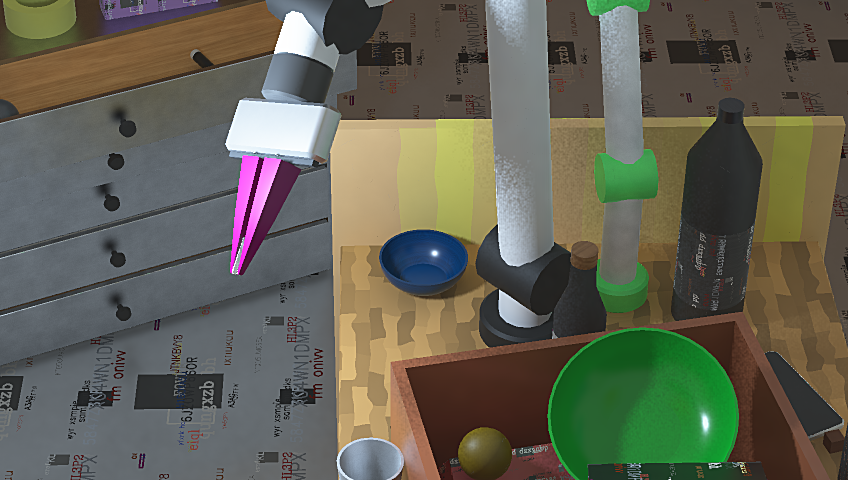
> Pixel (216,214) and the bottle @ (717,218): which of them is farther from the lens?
pixel (216,214)
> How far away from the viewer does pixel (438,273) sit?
2.7 meters
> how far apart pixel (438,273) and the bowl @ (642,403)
0.5 meters
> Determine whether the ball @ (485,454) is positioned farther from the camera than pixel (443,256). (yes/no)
no
